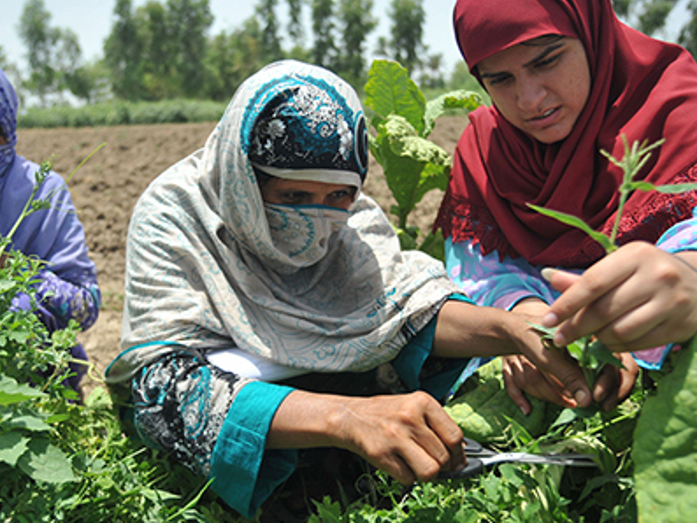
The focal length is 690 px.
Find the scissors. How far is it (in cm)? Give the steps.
Position in the image: (494, 458)
Opposite edges: (438, 474), (594, 458)
Apparent size = sqrt((594 - 438)^2 + (474 - 458)^2) = 157 px
Physical size: about 15.7 cm
Distance from the camera = focal length * physical size / apparent size = 690 * 15.7 / 157 = 69.0 cm
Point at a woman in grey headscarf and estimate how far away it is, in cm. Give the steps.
Position in the image: (292, 304)
Opposite edges: (222, 118), (401, 480)
Apparent size = sqrt((401 - 222)^2 + (480 - 118)^2) = 404 px
Physical size: about 50.1 cm
Distance from the camera = focal length * physical size / apparent size = 690 * 50.1 / 404 = 85.6 cm
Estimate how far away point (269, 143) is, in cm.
82.9
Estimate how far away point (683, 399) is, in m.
0.50
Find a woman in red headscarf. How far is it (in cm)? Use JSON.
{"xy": [567, 169], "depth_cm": 93.7}
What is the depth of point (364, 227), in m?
1.02
